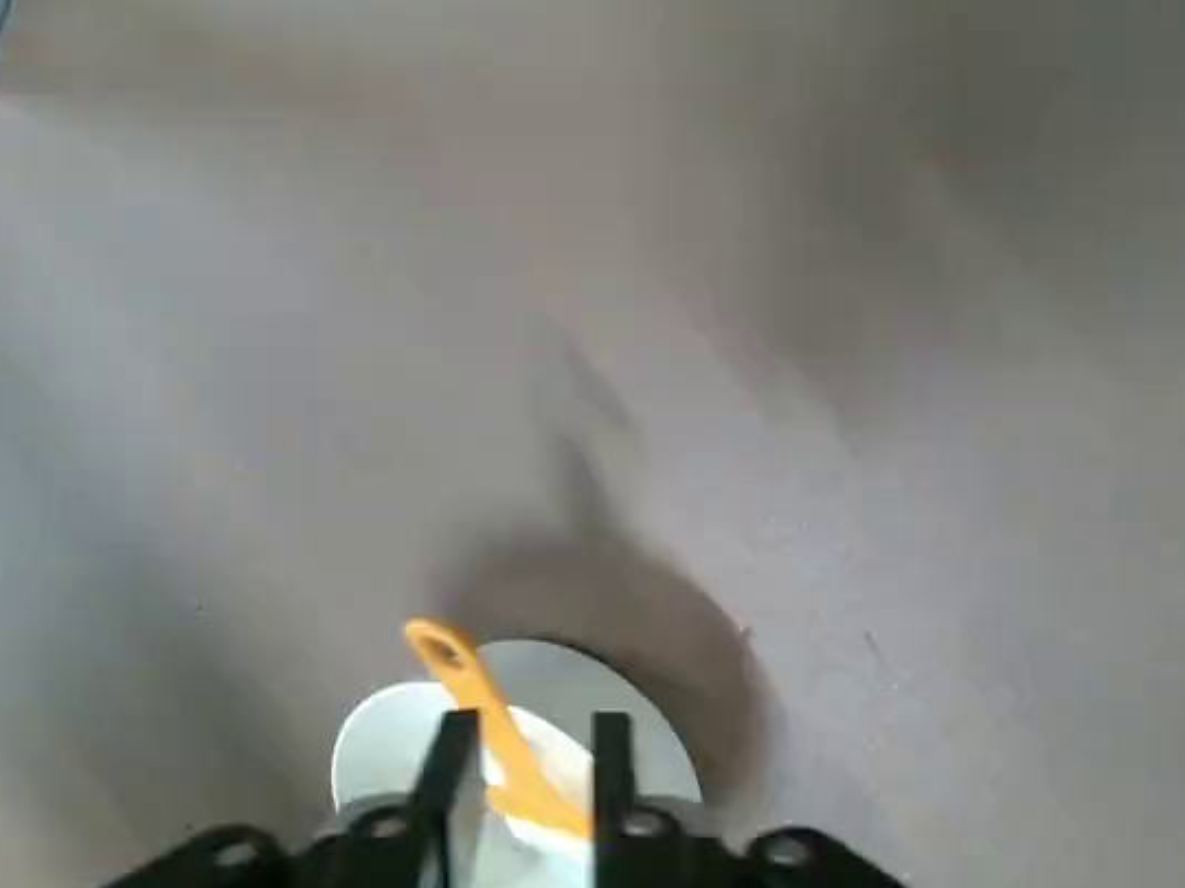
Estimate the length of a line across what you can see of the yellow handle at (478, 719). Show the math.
True span ≈ 6.7 cm
Edge pixels: (412, 622), (551, 827)
Apparent span = sqrt((551 - 412)^2 + (827 - 622)^2) = 248 px
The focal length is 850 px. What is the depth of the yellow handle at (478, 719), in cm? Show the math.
Distance = focal length * true span / apparent span = 850 * 6.7 / 248 = 23.0 cm
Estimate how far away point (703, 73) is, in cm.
18.9
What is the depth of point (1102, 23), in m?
0.15
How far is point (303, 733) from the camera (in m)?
0.34
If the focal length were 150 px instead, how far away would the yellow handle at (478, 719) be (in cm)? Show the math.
Distance = focal length * true span / apparent span = 150 * 6.7 / 248 = 4.1 cm
